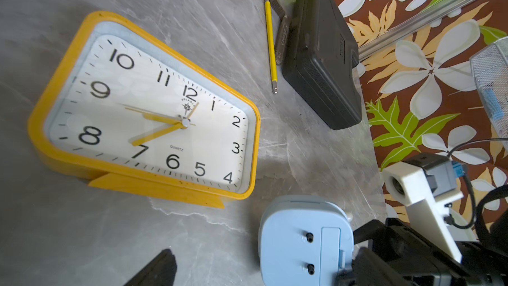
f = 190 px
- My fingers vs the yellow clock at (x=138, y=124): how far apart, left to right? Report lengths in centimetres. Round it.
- left 9 centimetres
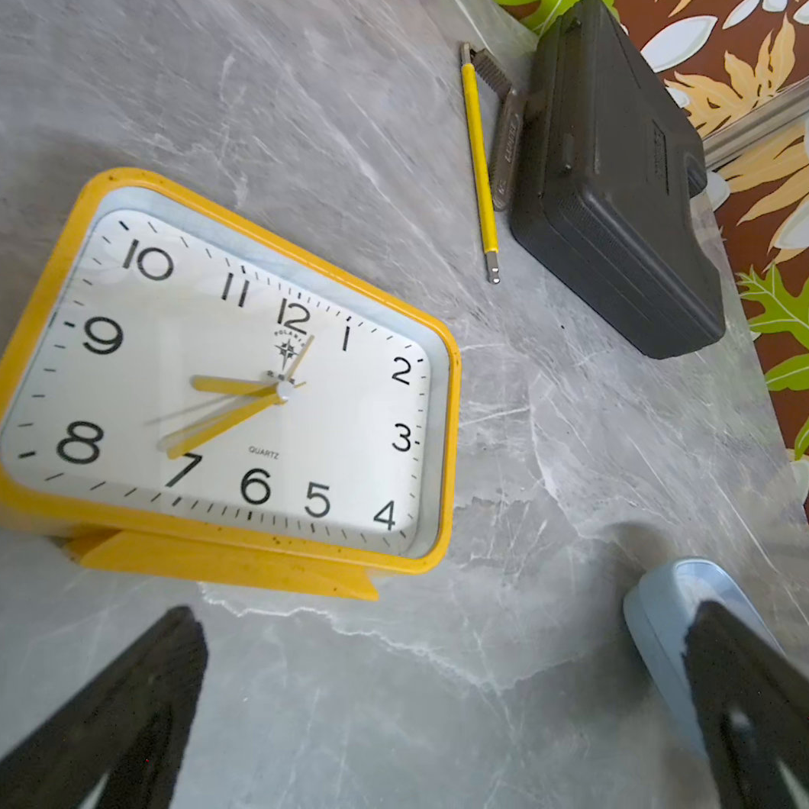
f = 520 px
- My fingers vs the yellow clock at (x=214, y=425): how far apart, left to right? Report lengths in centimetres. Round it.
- left 7 centimetres
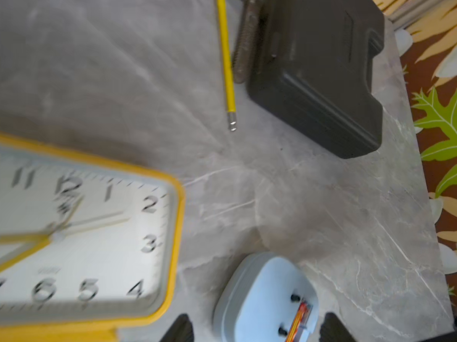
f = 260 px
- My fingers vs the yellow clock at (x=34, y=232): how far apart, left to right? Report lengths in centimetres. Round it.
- left 13 centimetres
